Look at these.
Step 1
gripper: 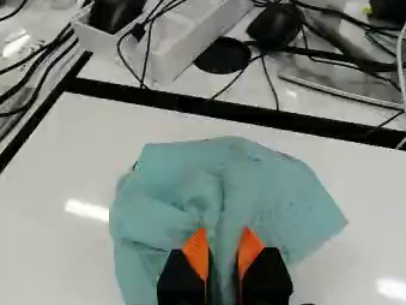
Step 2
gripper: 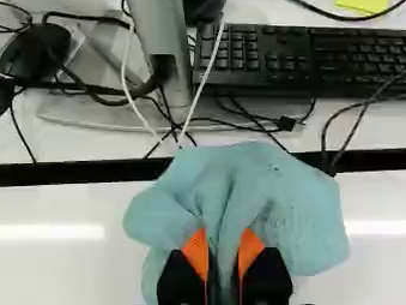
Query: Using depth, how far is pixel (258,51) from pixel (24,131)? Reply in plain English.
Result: 11.9 inches
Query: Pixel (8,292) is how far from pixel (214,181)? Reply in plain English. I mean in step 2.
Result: My estimate is 9.9 inches.
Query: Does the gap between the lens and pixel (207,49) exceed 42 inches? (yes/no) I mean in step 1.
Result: No
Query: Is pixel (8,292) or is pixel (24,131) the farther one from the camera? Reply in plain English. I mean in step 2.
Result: I'd go with pixel (24,131).
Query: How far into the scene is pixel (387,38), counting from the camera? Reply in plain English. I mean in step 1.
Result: Looks like 17.1 inches.
